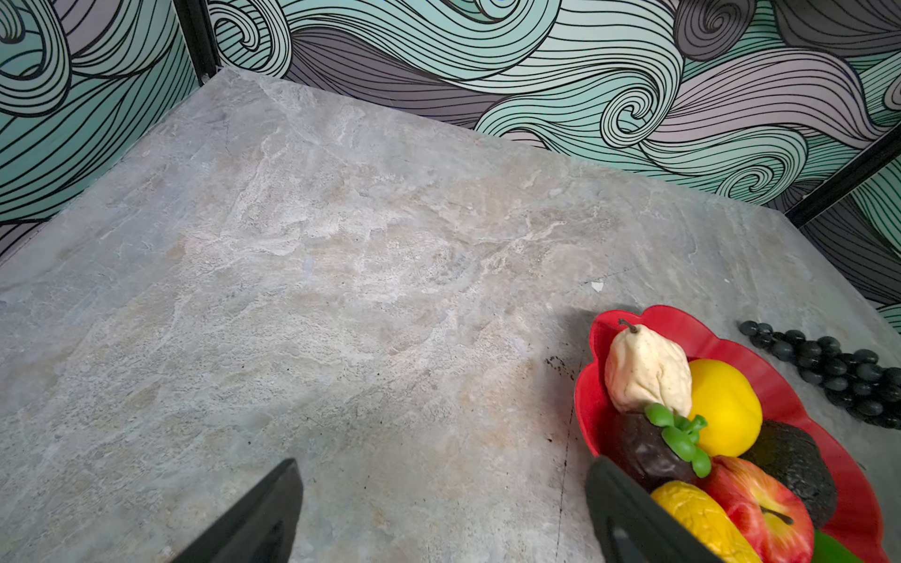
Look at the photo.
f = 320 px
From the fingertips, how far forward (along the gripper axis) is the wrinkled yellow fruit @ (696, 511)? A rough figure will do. ~5 cm
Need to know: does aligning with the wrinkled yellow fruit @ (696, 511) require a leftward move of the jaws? no
